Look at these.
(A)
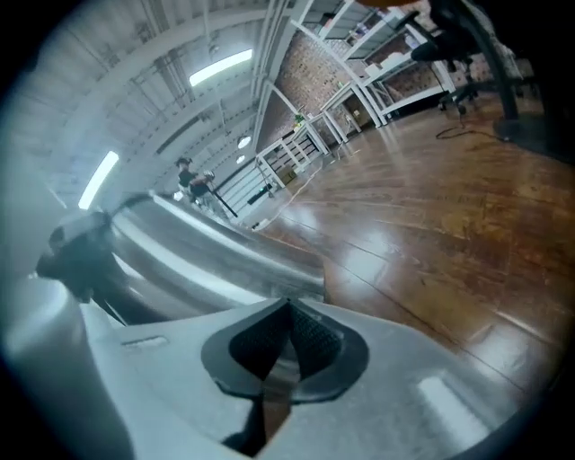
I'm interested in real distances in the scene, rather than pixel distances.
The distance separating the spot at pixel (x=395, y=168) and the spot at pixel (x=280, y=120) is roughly 4.834 metres.
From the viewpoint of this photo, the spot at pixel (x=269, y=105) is 3.530 metres away.
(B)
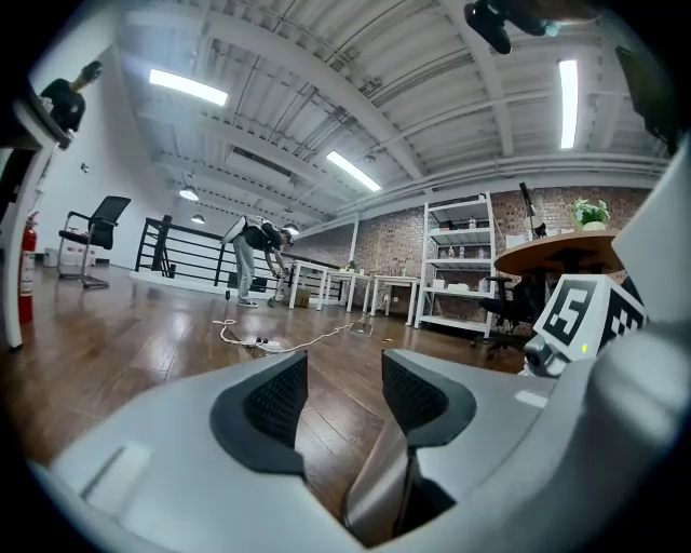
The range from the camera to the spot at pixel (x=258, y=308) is 1.963 metres.
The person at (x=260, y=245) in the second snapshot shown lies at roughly 1.992 metres from the camera.
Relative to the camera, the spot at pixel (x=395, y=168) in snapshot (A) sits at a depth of 0.454 metres.
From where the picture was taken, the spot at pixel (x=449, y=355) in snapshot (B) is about 1.133 metres away.
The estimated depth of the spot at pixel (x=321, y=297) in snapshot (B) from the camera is 2.765 metres.
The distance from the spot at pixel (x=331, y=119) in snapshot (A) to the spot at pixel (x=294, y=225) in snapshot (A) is 2.451 metres.
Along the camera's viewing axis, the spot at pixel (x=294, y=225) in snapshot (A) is 0.709 metres out.
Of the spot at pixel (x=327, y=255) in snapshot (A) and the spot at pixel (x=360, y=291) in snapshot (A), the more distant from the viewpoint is the spot at pixel (x=327, y=255) in snapshot (A).
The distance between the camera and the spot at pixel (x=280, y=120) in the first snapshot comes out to 3.800 metres.
